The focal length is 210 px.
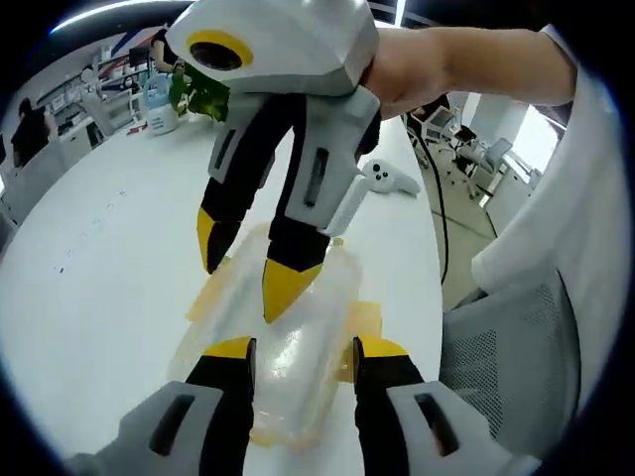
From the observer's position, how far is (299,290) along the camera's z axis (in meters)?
0.11

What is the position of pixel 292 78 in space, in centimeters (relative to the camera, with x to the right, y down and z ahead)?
(-0.9, -6.6, 6.7)

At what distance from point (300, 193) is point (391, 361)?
0.283 ft

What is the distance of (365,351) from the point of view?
0.292 feet

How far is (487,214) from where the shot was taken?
2055 millimetres

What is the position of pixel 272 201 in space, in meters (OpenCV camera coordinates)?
(-0.067, -0.062, 0.330)

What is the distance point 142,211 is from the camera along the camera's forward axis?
0.27 meters

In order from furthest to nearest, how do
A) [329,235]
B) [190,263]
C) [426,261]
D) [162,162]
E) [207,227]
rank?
[162,162], [426,261], [190,263], [207,227], [329,235]

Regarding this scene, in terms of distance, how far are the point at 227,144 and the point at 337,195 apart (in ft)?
0.27

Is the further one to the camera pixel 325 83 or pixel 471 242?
pixel 471 242

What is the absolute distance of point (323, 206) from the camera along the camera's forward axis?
9.0 centimetres

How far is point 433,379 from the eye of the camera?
0.580 ft

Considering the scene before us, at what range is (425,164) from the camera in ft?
7.46

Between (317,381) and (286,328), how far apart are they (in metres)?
0.07

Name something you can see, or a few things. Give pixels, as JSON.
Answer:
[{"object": "white table", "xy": [109, 268]}, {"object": "clear plastic food container", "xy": [288, 337]}]

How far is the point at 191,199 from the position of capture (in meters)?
0.31

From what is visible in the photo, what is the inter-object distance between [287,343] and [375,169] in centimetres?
34.0

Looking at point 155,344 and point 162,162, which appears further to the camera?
point 162,162
